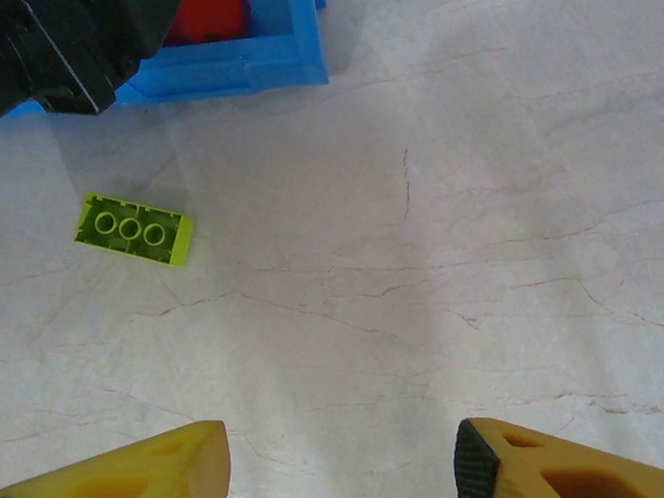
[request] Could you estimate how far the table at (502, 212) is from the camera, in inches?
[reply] 11.3 inches
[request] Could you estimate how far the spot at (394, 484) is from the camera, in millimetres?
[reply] 278 millimetres
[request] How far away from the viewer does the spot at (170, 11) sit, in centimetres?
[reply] 19.8 centimetres
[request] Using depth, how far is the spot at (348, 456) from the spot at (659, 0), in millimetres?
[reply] 327 millimetres
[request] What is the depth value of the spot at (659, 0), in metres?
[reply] 0.290 metres
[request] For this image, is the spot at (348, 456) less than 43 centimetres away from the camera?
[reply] yes
